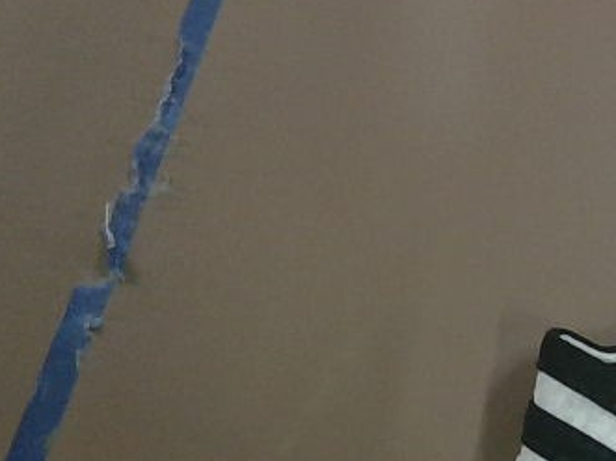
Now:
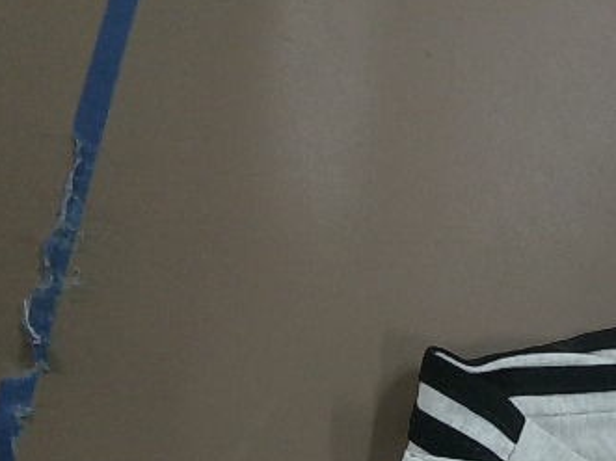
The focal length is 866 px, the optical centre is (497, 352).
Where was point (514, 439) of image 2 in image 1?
out of view
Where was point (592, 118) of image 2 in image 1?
out of view
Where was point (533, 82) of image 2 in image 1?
out of view
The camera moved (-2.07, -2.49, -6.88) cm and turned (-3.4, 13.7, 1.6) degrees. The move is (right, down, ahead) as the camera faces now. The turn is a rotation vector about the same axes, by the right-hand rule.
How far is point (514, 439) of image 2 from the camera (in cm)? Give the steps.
Same point in image 1: out of view, so can't triangulate
Depth ≈ 33.6 cm
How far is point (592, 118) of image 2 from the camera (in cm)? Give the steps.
Same point in image 1: out of view, so can't triangulate
Depth ≈ 40.6 cm
